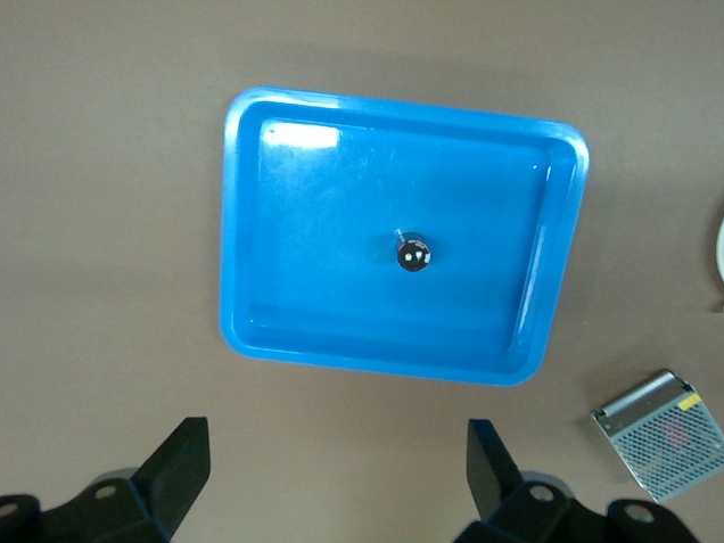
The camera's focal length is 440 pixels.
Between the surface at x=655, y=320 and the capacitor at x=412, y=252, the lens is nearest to the capacitor at x=412, y=252.
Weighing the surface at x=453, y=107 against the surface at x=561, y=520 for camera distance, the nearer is the surface at x=561, y=520.
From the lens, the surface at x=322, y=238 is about 455 millimetres away.
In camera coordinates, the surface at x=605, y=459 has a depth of 519 millimetres.
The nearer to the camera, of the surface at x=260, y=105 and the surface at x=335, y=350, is the surface at x=260, y=105.
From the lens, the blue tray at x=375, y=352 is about 467 millimetres away.
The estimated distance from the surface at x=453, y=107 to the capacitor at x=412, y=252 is 145 millimetres.
